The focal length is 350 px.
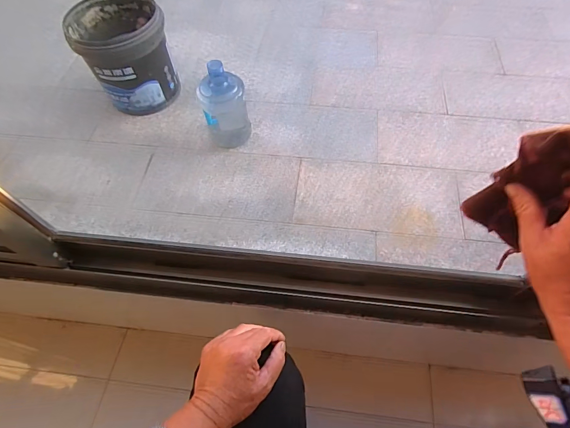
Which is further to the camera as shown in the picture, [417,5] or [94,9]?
[417,5]

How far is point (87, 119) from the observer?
1.545 m

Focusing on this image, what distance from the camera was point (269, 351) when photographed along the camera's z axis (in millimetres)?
461

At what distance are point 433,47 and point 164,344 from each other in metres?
1.749

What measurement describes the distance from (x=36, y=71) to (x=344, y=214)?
1562 millimetres

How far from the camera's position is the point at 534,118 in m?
1.457

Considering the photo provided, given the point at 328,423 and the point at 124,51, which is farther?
the point at 124,51

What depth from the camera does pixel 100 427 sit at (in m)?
0.890

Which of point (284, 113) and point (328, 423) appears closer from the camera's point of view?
point (328, 423)

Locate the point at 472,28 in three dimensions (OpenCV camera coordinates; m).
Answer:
(1.005, -0.990, 1.800)

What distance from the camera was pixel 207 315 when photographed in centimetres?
113.8

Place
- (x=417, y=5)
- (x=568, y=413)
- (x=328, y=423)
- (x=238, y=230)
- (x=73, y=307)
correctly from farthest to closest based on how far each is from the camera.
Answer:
(x=417, y=5) → (x=238, y=230) → (x=73, y=307) → (x=328, y=423) → (x=568, y=413)

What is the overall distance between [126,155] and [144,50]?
409 millimetres

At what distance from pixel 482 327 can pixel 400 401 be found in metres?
0.378

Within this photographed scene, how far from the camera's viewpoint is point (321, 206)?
1288 millimetres

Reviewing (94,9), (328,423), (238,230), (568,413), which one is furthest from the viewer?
(94,9)

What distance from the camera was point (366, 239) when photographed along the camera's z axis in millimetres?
1207

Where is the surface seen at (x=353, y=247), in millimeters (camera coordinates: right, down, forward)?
(238, 113, 1194)

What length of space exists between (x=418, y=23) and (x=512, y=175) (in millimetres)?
1817

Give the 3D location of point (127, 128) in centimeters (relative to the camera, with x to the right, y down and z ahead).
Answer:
(-66.7, -36.5, 151.5)

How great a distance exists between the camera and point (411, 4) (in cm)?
189.5

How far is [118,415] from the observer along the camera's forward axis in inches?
36.78

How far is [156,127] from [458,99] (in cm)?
132.6
